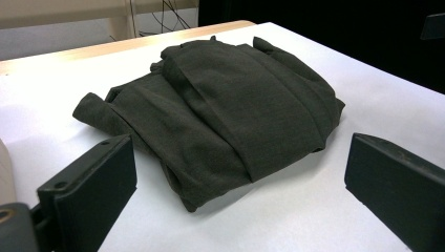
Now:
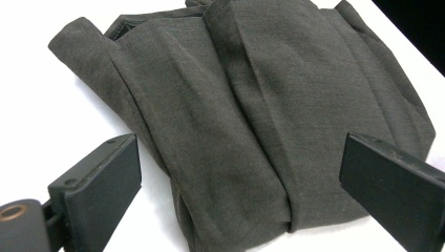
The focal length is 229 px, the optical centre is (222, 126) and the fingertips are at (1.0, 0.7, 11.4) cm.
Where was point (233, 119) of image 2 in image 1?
[190, 119]
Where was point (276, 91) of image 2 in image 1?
[213, 96]
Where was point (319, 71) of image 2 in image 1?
[236, 77]
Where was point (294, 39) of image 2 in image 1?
[215, 65]
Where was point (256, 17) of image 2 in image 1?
[190, 61]
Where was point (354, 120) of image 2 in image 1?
[267, 97]
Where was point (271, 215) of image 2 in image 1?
[228, 164]
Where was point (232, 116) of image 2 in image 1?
[190, 118]
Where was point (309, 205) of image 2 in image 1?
[252, 153]
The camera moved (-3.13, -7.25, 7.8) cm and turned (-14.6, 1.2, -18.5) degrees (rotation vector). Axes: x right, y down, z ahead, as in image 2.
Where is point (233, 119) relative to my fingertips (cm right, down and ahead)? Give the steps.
Match in image 1: (190, 119)
Lens distortion: small
With the camera's turn undone = (190, 119) rotated by (14.6, -1.2, 18.5) degrees = (197, 48)
Disparity in y = 48 - 119 = -71 px
Pixels from centre = 48 - 126 = -78 px
Depth = (focal length * move down - pixels from centre * move ahead) / disparity = (229 * (-7.25) - (-78) * 7.8) / (-71) = (-1660.25 - (-608.4)) / (-71) = -1051.85 / (-71) = 14.8 cm
Right of the camera = (x - centre x) * depth / focal length = (233 - 222) * 14.8 / 229 = 0.7 cm
Down from the camera = (y - centre y) * depth / focal length = (119 - 126) * 14.8 / 229 = -0.5 cm
From the fingertips = (right, down, depth) - fingertips = (0.7, -0.5, 14.8) - (1.0, 0.7, 11.4) = (-0.3, -1.2, 3.4) cm
Would the fingertips close on that exact spot? no
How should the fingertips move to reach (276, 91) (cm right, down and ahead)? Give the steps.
Match in image 1: (213, 96)
Lens distortion: small
With the camera's turn undone = (213, 96) rotated by (14.6, -1.2, 18.5) degrees = (228, 32)
Disparity in y = 32 - 91 = -59 px
Pixels from centre = 32 - 126 = -94 px
Depth = (focal length * move down - pixels from centre * move ahead) / disparity = (229 * (-7.25) - (-94) * 7.8) / (-59) = (-1660.25 - (-733.2)) / (-59) = -927.05 / (-59) = 15.7 cm
Right of the camera = (x - centre x) * depth / focal length = (276 - 222) * 15.7 / 229 = 3.7 cm
Down from the camera = (y - centre y) * depth / focal length = (91 - 126) * 15.7 / 229 = -2.4 cm
From the fingertips = (right, down, depth) - fingertips = (3.7, -2.4, 15.7) - (1.0, 0.7, 11.4) = (2.7, -3.1, 4.3) cm
Would the fingertips close on that exact spot? no
